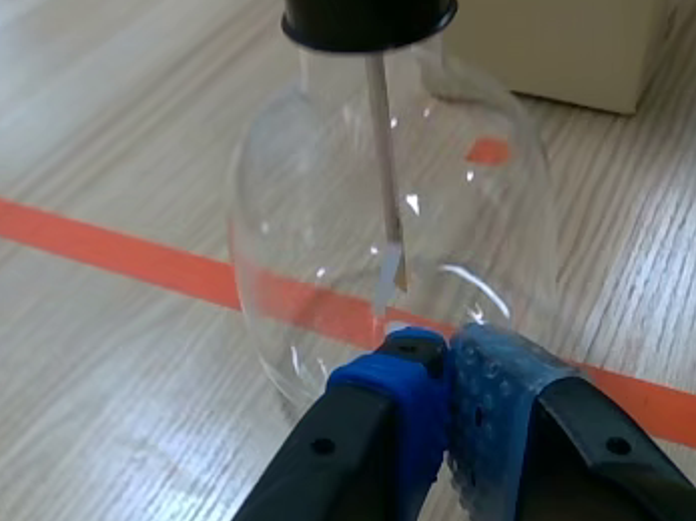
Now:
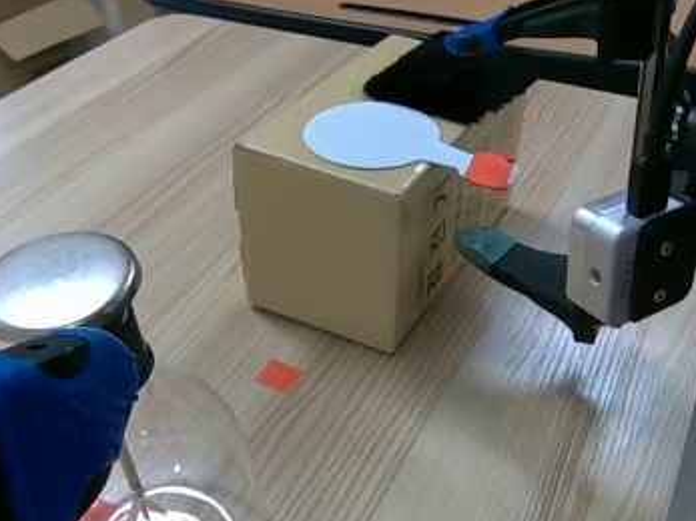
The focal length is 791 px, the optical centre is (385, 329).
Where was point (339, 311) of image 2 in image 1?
[563, 64]
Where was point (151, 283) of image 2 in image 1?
hidden
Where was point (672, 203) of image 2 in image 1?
out of view
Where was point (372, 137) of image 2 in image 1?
out of view
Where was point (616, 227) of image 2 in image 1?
out of view
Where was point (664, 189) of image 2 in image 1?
out of view
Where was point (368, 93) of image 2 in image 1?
out of view
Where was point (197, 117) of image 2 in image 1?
out of view
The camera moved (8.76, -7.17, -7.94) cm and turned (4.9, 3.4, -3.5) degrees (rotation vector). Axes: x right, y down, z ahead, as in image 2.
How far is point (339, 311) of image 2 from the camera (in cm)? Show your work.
Match in image 1: (563, 64)
Lens distortion: small
With the camera's turn undone = (563, 64) rotated by (-4.9, -3.4, 3.5) degrees = (524, 149)
Shift in x = 524 - 339 = 185 px
Pixels from centre = 524 - 385 = 139 px
Depth = (focal length * move right - pixels from centre * move ahead) / shift = (791 * 8.76 - 139 * (-7.94)) / 185 = (6929.16 - (-1103.66)) / 185 = 8032.82 / 185 = 43.4 cm
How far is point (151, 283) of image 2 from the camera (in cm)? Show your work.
Match in image 1: hidden, so can't triangulate
Depth ≈ 47.9 cm
